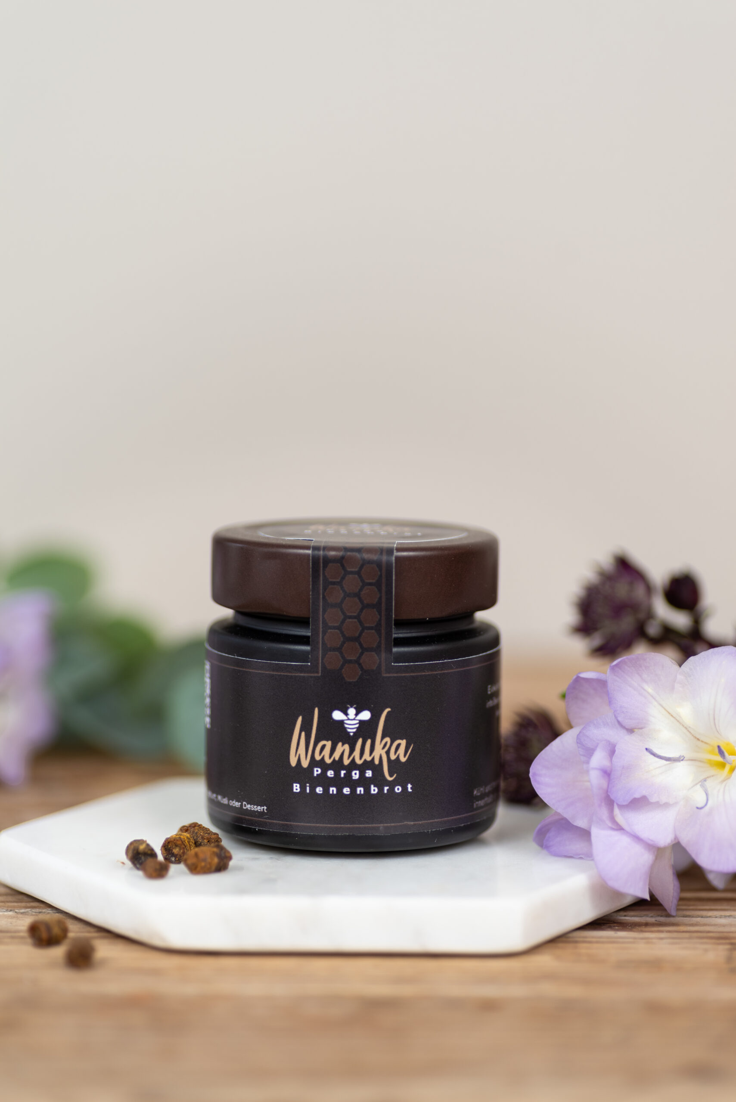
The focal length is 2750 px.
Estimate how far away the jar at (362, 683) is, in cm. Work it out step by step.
Edges: (369, 521), (369, 851)
Actual span ≈ 7.4 cm
Apparent span = 851 - 521 = 330 px
Distance from the camera = focal length * actual span / apparent span = 2750 * 7.4 / 330 = 61.7 cm
